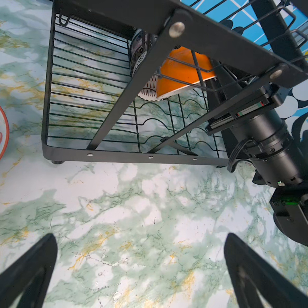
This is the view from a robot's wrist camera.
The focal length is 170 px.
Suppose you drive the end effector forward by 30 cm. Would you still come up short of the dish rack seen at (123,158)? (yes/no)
no
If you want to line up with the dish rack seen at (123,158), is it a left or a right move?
left
